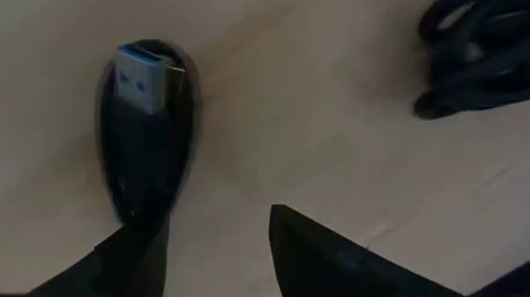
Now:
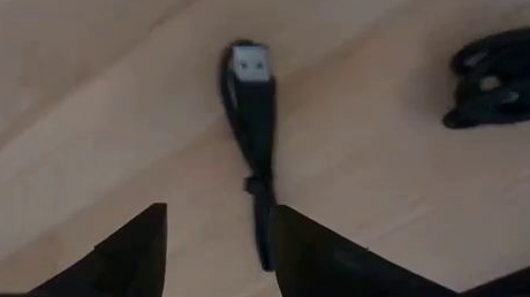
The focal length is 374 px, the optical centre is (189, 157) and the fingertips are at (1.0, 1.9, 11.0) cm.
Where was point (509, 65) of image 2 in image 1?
[497, 24]
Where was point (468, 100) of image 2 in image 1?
[445, 79]
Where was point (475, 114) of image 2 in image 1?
[456, 97]
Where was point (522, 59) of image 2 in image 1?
[510, 17]
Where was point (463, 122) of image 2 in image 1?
[441, 110]
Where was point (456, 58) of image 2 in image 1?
[425, 19]
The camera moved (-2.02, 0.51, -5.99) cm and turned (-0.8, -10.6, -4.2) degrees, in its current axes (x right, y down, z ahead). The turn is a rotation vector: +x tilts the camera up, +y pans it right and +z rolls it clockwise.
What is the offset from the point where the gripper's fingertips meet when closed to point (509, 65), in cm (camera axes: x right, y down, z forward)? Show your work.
Same point in image 1: (497, 24)
Lens distortion: small
With the camera's turn undone = (497, 24) rotated by (0.8, 10.6, 4.2) degrees = (650, 21)
Disparity in x = 650 - 509 = 141 px
Pixels from centre = 650 - 189 = 461 px
Depth = (focal length * move right - pixels from centre * move ahead) / disparity = (374 * (-2.02) - 461 * (-5.99)) / 141 = (-755.48 - (-2761.39)) / 141 = 2005.91 / 141 = 14.2 cm
Right of the camera: about 12.4 cm
Down from the camera: about -3.6 cm
From the fingertips = (right, down, depth) - fingertips = (12.4, -3.6, 14.2) - (1.0, 1.9, 11.0) = (11.4, -5.5, 3.2) cm
Between the fingers? no
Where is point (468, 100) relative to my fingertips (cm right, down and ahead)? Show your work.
Same point in image 1: (445, 79)
Lens distortion: small
With the camera's turn undone = (445, 79) rotated by (0.8, 10.6, 4.2) degrees = (570, 85)
Disparity in x = 570 - 468 = 102 px
Pixels from centre = 570 - 189 = 381 px
Depth = (focal length * move right - pixels from centre * move ahead) / disparity = (374 * (-2.02) - 381 * (-5.99)) / 102 = (-755.48 - (-2282.19)) / 102 = 1526.71 / 102 = 15.0 cm
Right of the camera: about 11.4 cm
Down from the camera: about -2.3 cm
From the fingertips = (right, down, depth) - fingertips = (11.4, -2.3, 15.0) - (1.0, 1.9, 11.0) = (10.4, -4.2, 4.0) cm
Between the fingers? no
